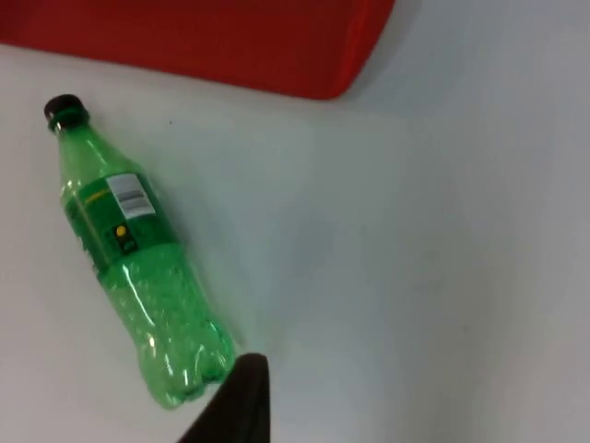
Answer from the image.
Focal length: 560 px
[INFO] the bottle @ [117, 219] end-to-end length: 10 inches
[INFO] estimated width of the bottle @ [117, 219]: 2 inches
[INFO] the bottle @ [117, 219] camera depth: 15 inches
